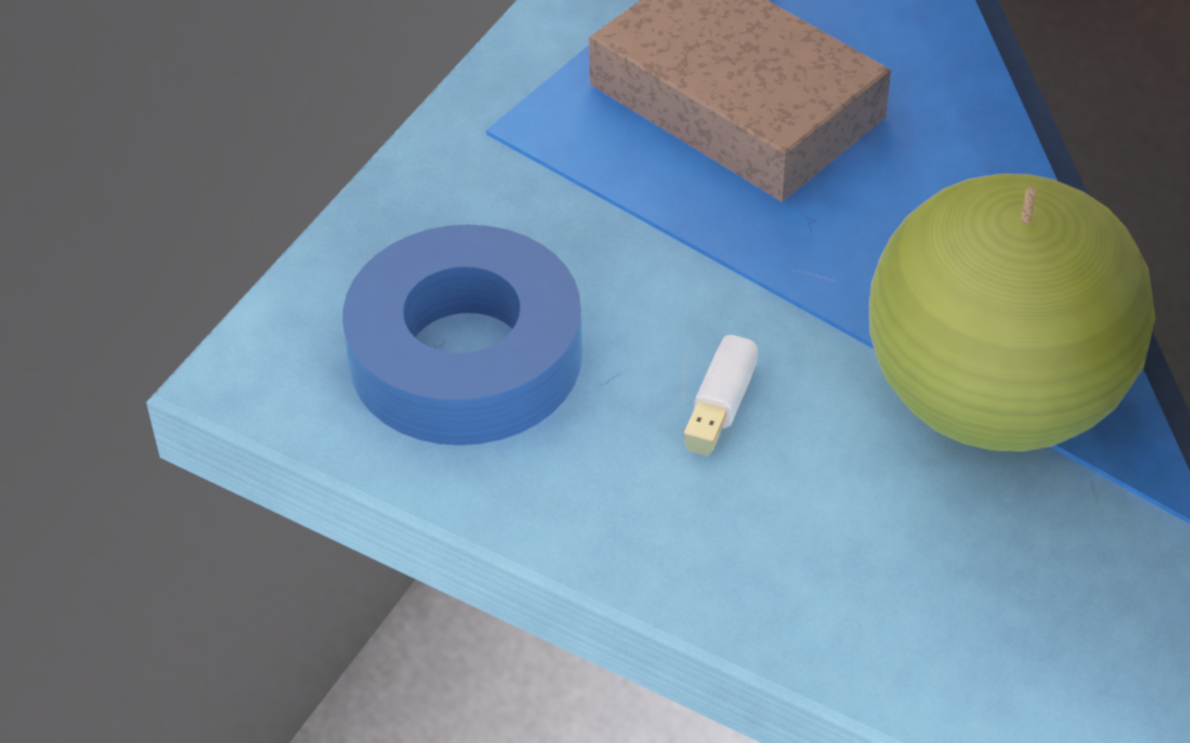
Check if the surface at x=69, y=604 is closer to camera than the plug at pixel x=720, y=393. -> no
depth from camera for the box at pixel x=742, y=84
I need it in centimeters. No need to be exact. Write numbers in words. -> sixty-eight centimetres
How much distance lies between the box at pixel x=742, y=84 and the plug at pixel x=720, y=393, point to point, in centimeters? No need to be exact. Write numbers in words. -> eleven centimetres
Find the depth of the surface at x=1111, y=329. I need it in centimeters. No need to be exact. Write numbers in words. -> fifty-seven centimetres
What's the distance from my viewpoint to the surface at x=1050, y=13, in centimeters? No need to be exact. Write numbers in words. -> seventy-one centimetres
ok so the surface at x=1003, y=484 and the surface at x=407, y=585, which one is further away from the camera in this shot -> the surface at x=407, y=585
